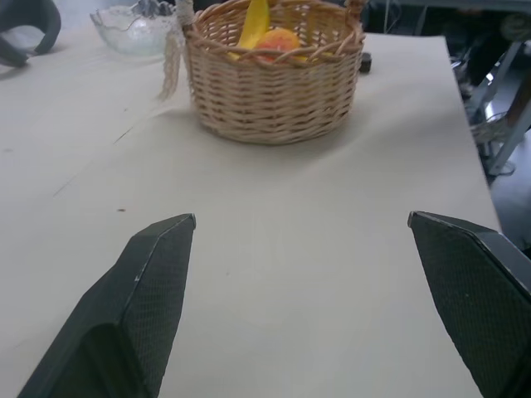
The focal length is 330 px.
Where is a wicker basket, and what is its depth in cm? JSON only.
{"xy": [294, 97], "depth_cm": 30.7}
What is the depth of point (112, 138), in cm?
36.1
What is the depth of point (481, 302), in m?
0.069
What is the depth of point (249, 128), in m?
0.331
